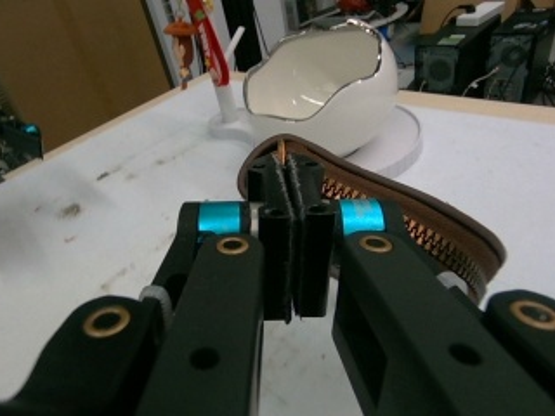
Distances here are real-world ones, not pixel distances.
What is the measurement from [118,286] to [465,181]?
286 millimetres

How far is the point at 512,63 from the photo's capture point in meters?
1.433

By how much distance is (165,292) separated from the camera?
0.072 meters

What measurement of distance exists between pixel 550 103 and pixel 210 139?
5.417 ft

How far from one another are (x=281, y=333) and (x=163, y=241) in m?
0.142

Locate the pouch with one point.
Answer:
(420, 222)

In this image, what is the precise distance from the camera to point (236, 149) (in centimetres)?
42.6

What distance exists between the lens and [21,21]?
1.471 meters

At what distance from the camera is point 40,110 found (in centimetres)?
164.8

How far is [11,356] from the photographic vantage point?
0.248 m

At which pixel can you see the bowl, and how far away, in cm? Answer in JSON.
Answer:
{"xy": [323, 82], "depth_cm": 38.3}

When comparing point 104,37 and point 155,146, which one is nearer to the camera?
point 155,146

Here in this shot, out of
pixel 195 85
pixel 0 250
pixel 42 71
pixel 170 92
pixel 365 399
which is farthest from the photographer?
pixel 42 71

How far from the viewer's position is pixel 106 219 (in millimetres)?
361

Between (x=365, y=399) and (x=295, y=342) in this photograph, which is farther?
(x=295, y=342)

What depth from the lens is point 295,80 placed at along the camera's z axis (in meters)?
0.385

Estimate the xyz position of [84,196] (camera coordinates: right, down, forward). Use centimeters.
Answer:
(-21.7, -1.3, 40.7)

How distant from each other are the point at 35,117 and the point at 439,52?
1.720 meters

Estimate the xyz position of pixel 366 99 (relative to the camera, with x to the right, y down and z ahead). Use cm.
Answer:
(6.7, -8.2, 29.0)
